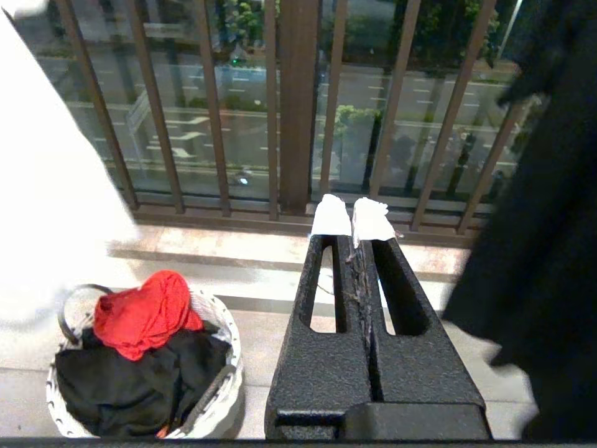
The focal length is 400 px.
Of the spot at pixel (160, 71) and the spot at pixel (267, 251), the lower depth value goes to the spot at pixel (160, 71).
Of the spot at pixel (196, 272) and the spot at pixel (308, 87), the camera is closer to the spot at pixel (308, 87).
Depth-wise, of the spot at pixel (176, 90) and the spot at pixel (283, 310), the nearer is the spot at pixel (176, 90).
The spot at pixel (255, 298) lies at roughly 1249 mm from the camera.
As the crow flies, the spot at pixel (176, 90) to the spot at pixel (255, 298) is 638 mm.
